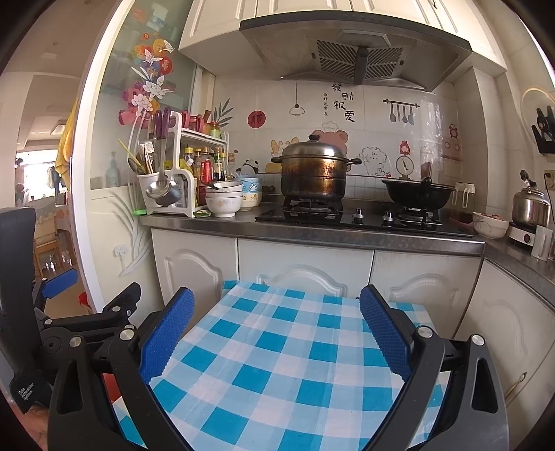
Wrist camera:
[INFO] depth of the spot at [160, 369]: 70 mm.
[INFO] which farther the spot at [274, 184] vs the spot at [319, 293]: The spot at [274, 184].
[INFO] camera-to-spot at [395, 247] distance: 514 mm.
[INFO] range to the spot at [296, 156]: 714 mm.
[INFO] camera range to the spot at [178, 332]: 95 mm.
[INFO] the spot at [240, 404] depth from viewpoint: 250 mm.
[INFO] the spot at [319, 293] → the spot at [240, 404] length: 420 mm.
